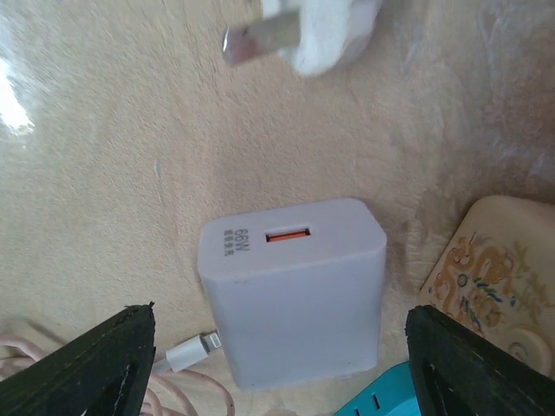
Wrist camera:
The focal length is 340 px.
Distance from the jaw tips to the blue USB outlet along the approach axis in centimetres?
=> 2.8cm forward.
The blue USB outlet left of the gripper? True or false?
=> false
